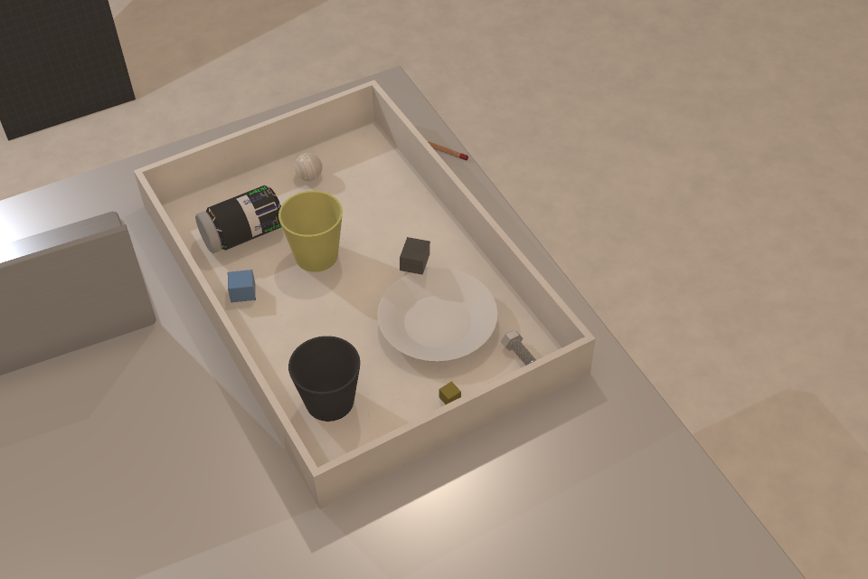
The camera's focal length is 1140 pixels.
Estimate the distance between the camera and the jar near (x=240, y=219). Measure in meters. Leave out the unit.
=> 1.62
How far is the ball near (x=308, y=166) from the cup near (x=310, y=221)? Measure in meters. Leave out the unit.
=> 0.12
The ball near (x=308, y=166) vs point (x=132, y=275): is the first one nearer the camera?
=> No.
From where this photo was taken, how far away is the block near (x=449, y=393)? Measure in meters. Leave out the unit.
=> 1.47
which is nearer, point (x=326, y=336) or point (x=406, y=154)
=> point (x=326, y=336)
